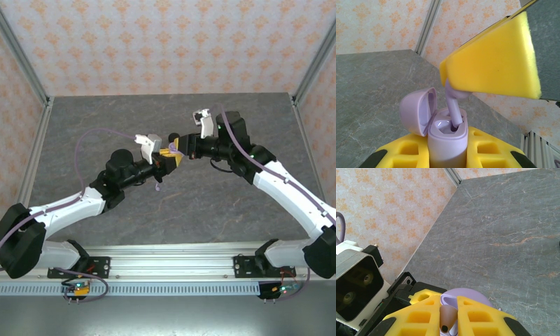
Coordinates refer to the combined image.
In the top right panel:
How far into the scene is pixel (370, 115), counting from the camera? Give it in centimeters.
around 35.2 cm
Tell which is farther away: pixel (348, 131) or the open charging case near (446, 148).
pixel (348, 131)
Which is at less depth: the earbud near (453, 111) or pixel (387, 9)?
the earbud near (453, 111)
distance camera pixel (503, 40)
Give it in centimeters.
around 5.4 cm
In terms of distance from the camera, does pixel (356, 89) exceed pixel (447, 83)?
yep
Q: distance between the open charging case near (446, 148) and pixel (467, 46)? Give it in centimeters.
around 4.7 cm
So how far away from us is pixel (467, 46) in this picture? Give it in centimeters.
around 6.1 cm
